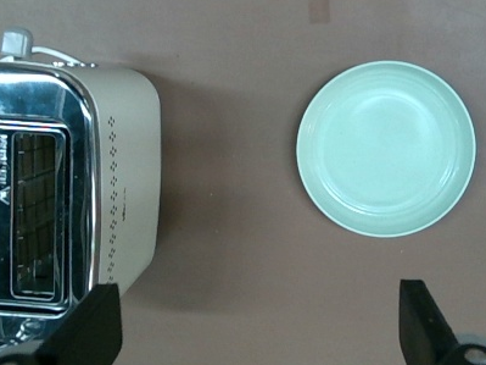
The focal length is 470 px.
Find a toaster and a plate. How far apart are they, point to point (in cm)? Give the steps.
Toaster: at (38, 169), depth ≈ 40.2 cm
Plate: at (387, 136), depth ≈ 54.0 cm
Difference in the image plane ≈ 32.8 cm
Depth difference = 54.0 - 40.2 = 13.8 cm
Straight-line distance = √(difference in the image plane² + depth difference²) = √(32.8² + 13.8²) = 35.6 cm
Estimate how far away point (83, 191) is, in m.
0.381
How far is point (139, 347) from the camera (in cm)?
58.1
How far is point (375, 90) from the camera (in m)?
0.531
